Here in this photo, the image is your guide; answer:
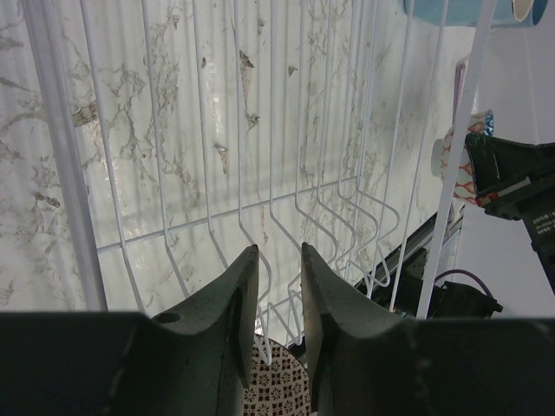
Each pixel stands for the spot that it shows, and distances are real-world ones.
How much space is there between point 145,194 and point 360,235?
30.4cm

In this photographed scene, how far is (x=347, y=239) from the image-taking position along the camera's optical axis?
432 mm

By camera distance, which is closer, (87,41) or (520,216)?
(87,41)

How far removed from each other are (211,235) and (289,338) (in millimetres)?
193

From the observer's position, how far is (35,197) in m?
0.182

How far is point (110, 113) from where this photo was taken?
7.75 inches

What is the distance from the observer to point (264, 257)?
32.6 cm

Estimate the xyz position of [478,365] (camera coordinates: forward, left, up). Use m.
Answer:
(0.031, -0.018, -0.014)

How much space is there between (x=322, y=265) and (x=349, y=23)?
0.289 m

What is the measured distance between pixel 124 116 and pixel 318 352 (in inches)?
7.15

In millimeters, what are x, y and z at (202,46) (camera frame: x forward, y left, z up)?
(225, 53, 109)

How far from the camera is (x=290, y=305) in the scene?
379 mm

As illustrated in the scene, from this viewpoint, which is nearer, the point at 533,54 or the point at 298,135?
the point at 298,135

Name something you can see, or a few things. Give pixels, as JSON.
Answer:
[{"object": "wire grid", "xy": [260, 130]}]

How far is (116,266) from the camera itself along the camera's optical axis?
22.6 centimetres

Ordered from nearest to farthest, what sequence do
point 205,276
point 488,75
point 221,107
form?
point 221,107, point 205,276, point 488,75

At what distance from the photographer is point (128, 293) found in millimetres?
237

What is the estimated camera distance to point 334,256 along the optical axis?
41.2 cm
